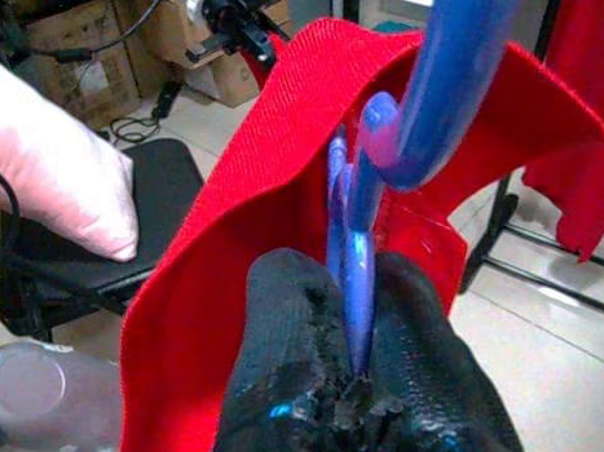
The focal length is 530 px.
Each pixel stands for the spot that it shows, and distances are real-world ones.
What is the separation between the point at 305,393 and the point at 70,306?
888mm

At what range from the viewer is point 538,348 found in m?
1.097

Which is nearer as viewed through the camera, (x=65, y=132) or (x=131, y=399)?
(x=131, y=399)

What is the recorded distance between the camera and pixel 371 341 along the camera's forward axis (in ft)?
0.230

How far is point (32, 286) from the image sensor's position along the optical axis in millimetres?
837

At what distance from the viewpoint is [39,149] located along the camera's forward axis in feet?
2.600

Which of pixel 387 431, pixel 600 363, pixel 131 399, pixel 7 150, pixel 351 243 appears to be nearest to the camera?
pixel 387 431

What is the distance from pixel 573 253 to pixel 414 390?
54.64 inches

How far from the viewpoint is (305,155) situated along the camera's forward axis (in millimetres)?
103

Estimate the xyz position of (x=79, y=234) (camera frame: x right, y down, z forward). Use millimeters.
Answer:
(-365, 15, 850)

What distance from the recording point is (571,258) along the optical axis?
1267mm

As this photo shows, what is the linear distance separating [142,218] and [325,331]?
3.073ft

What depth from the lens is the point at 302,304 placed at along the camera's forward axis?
0.070m

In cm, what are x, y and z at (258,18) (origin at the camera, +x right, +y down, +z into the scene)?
(-3.7, -17.5, 44.1)

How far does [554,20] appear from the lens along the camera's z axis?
96.0cm

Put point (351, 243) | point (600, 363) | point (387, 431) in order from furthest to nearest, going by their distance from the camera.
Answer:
point (600, 363)
point (351, 243)
point (387, 431)

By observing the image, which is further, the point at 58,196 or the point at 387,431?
the point at 58,196

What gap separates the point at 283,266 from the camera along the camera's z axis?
79 mm

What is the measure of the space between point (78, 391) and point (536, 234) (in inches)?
48.15

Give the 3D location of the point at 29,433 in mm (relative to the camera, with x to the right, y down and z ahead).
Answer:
(-196, 150, 367)

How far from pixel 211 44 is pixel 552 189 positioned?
0.941 meters

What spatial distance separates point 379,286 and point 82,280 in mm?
863

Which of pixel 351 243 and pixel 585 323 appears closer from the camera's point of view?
pixel 351 243
